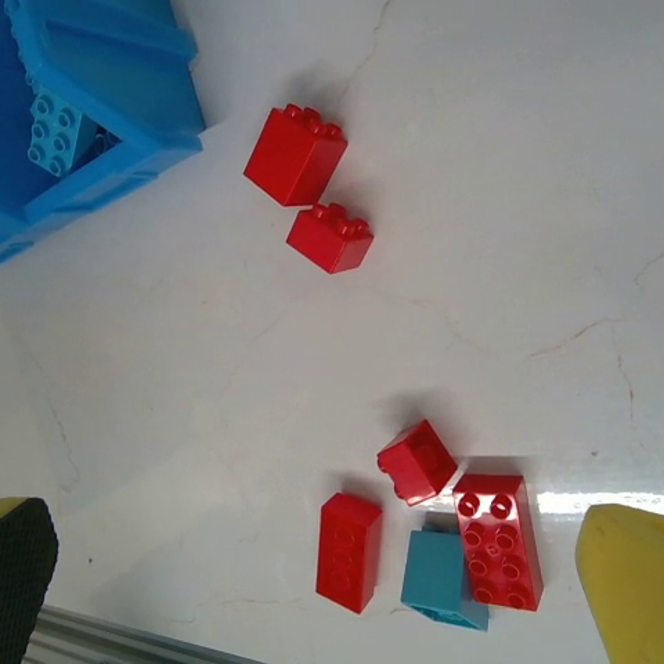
To crop this photo so the small teal-blue plastic lego brick at (64, 132) is cut out but the long red plastic brick at (350, 538) stays in, which side should be trimmed: right or left?
=> Left.
If x were measured leftward from the right edge, which of the small teal-blue plastic lego brick at (64, 132) and the image centre would have the higher x, the object or the centre?
=> The object.
